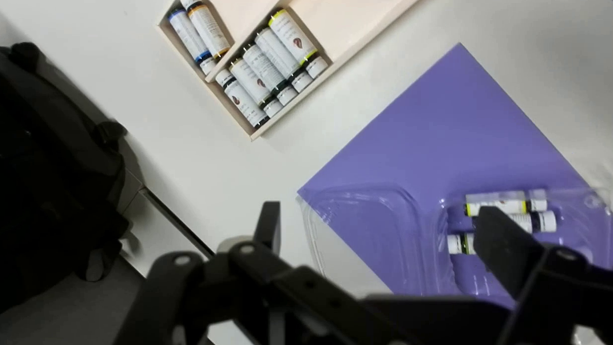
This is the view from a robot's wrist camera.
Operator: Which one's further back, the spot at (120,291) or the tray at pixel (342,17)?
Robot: It would be the spot at (120,291).
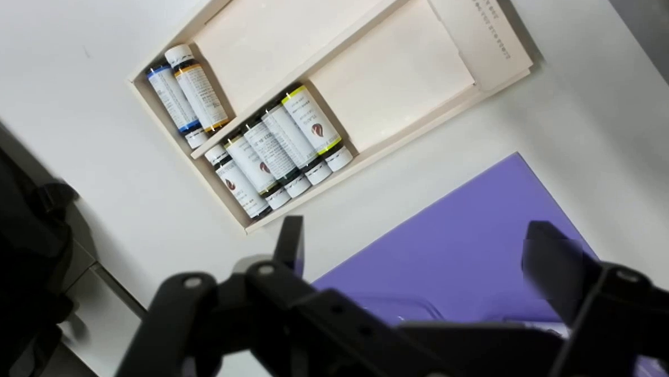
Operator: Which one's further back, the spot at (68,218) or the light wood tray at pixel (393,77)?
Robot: It would be the spot at (68,218).
